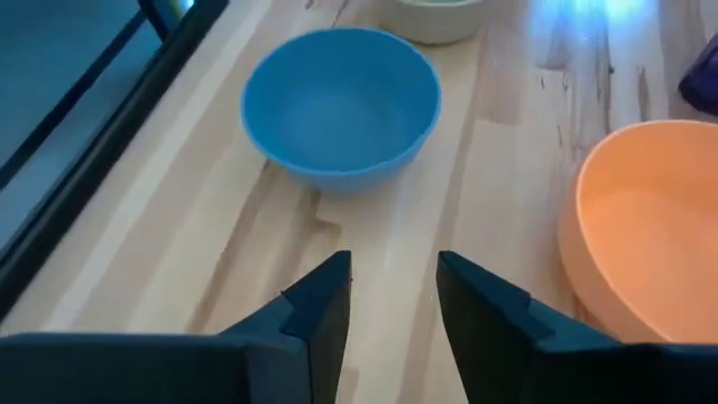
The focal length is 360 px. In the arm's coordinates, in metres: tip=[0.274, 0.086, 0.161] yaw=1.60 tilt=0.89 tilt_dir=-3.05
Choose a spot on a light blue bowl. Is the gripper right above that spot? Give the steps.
Light blue bowl: at (342, 94)
Spot straight below the gripper: (398, 355)
Error right in the picture ≈ -0.040 m
Error up in the picture ≈ 0.229 m
Picture right, in the arm's axes = (cos(yaw), sin(yaw)) = (cos(1.60), sin(1.60)) = (-0.029, 1.000)
Picture up, in the arm's axes = (-sin(yaw), cos(yaw)) = (-1.000, -0.029)
Move = error right × picture right + error up × picture up = -0.040 × (-0.029, 1.000) + 0.229 × (-1.000, -0.029) = (-0.228, -0.047) m
Goal = tip + move = (0.274, 0.086) + (-0.228, -0.047) = (0.046, 0.039) m
Distance to move = √((-0.228)² + (-0.047)²) = 0.233 m
Lined up (within 0.02 m)? 0.233 ≥ 0.02, so no
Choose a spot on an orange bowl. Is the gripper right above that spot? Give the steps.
Orange bowl: at (640, 214)
Spot straight below the gripper: (398, 355)
Error right in the picture ≈ 0.197 m
Error up in the picture ≈ 0.099 m
Picture right, in the arm's axes = (cos(yaw), sin(yaw)) = (cos(1.60), sin(1.60)) = (-0.029, 1.000)
Picture up, in the arm's axes = (-sin(yaw), cos(yaw)) = (-1.000, -0.029)
Move = error right × picture right + error up × picture up = 0.197 × (-0.029, 1.000) + 0.099 × (-1.000, -0.029) = (-0.105, 0.194) m
Goal = tip + move = (0.274, 0.086) + (-0.105, 0.194) = (0.169, 0.280) m
Distance to move = √((-0.105)² + 0.194²) = 0.221 m
Lined up (within 0.02 m)? 0.221 ≥ 0.02, so no
